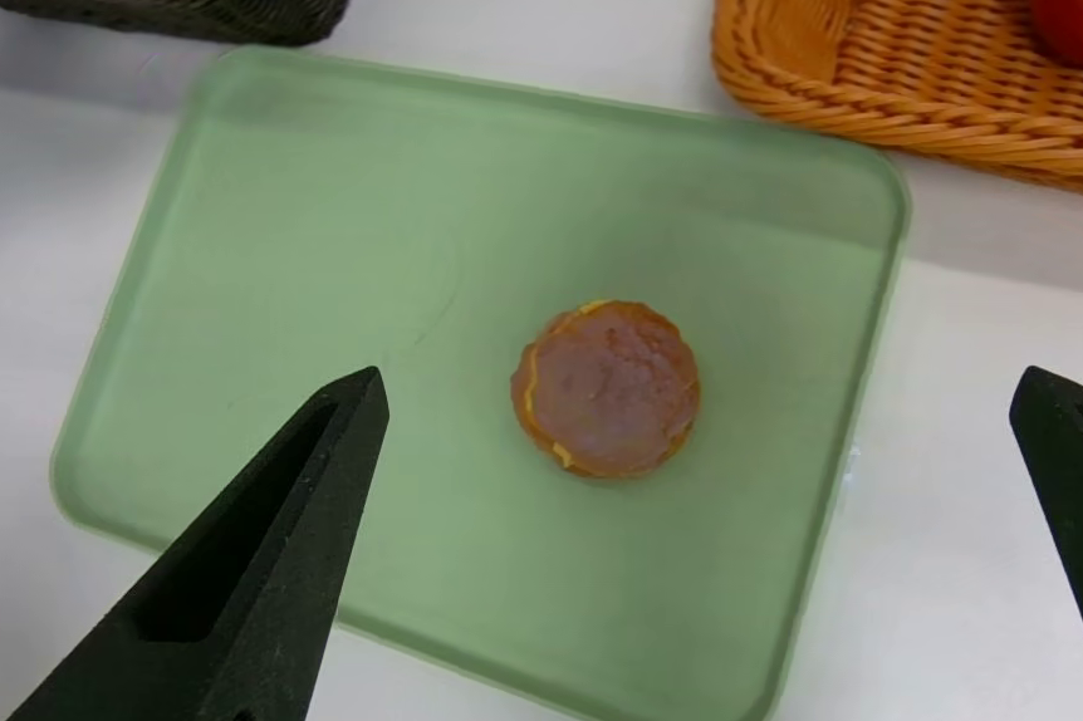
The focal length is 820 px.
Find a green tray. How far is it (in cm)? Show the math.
Pixel: (398, 209)
Endpoints: (396, 643), (553, 95)
Apparent span = sqrt((553 - 396)^2 + (643 - 95)^2) = 570 px
Real span: about 27.4 cm
Distance from the camera = focal length * real span / apparent span = 820 * 27.4 / 570 = 39.4 cm
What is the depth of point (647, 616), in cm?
34.9
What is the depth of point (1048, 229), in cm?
34.5
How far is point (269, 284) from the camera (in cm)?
42.1
